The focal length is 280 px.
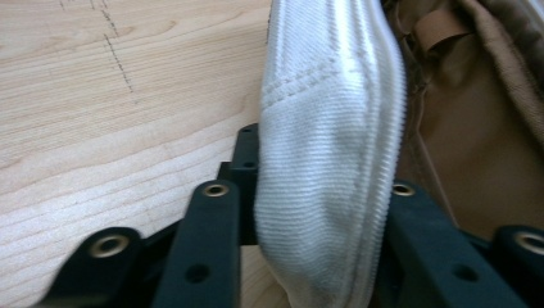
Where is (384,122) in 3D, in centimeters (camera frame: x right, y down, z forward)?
(2.8, -0.8, 7.0)

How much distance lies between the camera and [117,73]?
7.46 inches

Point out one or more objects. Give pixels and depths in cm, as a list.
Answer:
- pencil case (327, 159): 7.5 cm

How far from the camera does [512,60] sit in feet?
0.377

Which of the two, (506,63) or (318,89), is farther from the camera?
(506,63)

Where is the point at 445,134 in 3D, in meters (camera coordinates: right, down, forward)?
(0.086, -0.010, 0.137)

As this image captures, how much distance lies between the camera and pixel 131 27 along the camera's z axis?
217mm

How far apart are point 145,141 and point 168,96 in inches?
1.51

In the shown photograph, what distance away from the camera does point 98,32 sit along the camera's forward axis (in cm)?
20.7

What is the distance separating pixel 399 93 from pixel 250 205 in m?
0.052

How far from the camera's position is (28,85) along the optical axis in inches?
6.71

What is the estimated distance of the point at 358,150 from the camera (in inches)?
2.82

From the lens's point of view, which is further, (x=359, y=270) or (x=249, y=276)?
(x=249, y=276)

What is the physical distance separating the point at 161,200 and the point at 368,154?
118 millimetres

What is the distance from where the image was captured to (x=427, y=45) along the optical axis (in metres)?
0.152

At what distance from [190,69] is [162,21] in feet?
0.202

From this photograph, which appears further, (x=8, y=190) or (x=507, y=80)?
(x=8, y=190)

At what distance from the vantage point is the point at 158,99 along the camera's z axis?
185 millimetres
